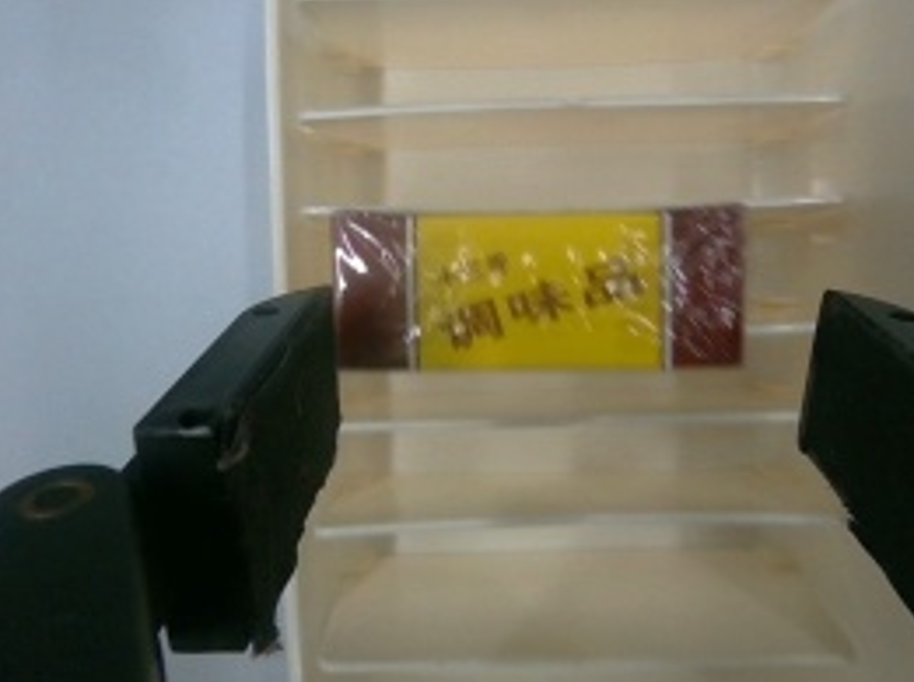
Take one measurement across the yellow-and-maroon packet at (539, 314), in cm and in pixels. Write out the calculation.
True size ≈ 2.2 cm
Edges: (539, 216), (540, 370)
Size in pixels = √((540 − 539)² + (370 − 216)²) = 154 px
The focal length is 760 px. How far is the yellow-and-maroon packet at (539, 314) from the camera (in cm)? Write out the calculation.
Depth = focal length × true size / size in pixels = 760 × 2.2 / 154 = 10.9 cm
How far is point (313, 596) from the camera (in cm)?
19.1
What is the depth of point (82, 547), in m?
0.06
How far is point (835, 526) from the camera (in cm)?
17.9
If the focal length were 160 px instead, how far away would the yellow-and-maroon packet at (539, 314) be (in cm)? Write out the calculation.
Depth = focal length × true size / size in pixels = 160 × 2.2 / 154 = 2.3 cm
